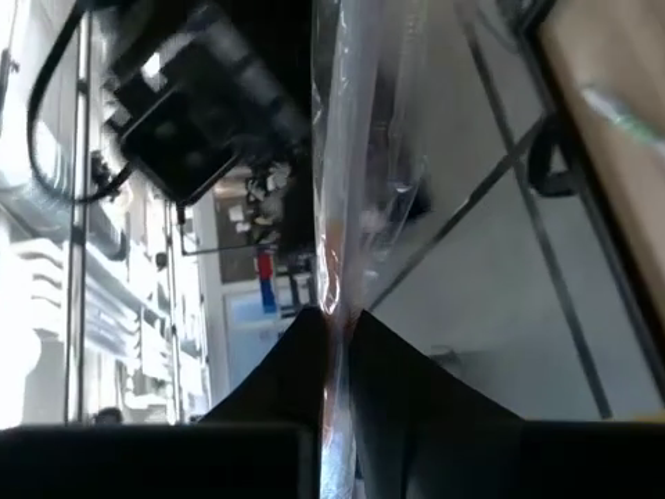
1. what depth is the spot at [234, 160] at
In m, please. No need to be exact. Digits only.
0.2
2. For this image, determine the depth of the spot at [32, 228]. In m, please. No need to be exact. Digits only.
3.0
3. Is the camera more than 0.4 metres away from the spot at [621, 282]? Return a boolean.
true
